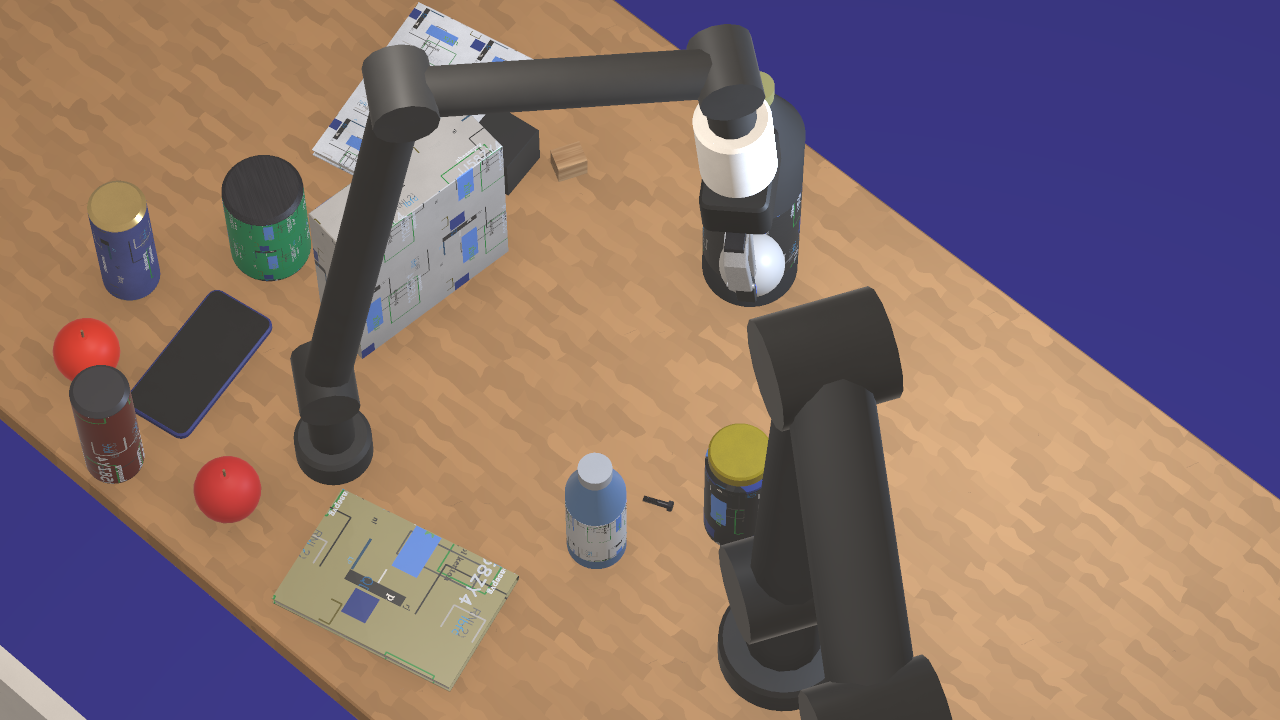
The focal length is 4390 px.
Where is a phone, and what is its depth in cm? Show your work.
Position in the image: (199, 363)
Endpoints: (152, 423), (244, 305)
Size in the image = √((244 − 152)² + (423 − 305)²) = 150 px
Real size ≈ 14.2 cm
Depth = focal length × real size / size in the image = 4390 × 14.2 / 150 = 415.6 cm
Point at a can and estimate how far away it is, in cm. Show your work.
Position in the image: (124, 240)
Endpoints: (95, 246), (152, 235)
Size in the image = √((152 − 95)² + (246 − 235)²) = 58 px
Real size ≈ 5.2 cm
Depth = focal length × real size / size in the image = 4390 × 5.2 / 58 = 393.6 cm
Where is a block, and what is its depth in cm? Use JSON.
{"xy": [569, 161], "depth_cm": 406.4}
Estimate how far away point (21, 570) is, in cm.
475.9
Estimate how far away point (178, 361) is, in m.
3.981
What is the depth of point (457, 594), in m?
3.868
